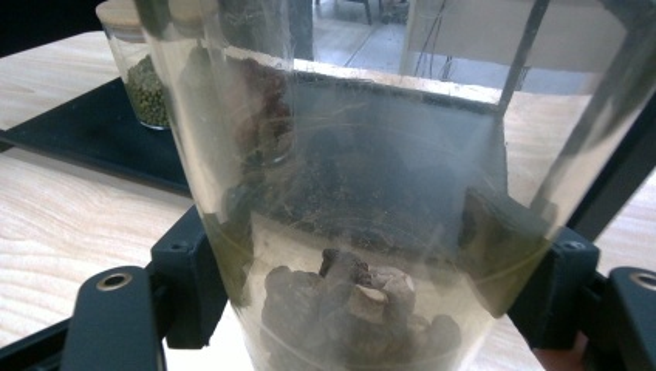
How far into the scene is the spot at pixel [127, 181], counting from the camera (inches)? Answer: 9.4
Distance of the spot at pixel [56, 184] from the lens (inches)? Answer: 9.3
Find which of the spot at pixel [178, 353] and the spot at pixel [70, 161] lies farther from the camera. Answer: spot at pixel [70, 161]
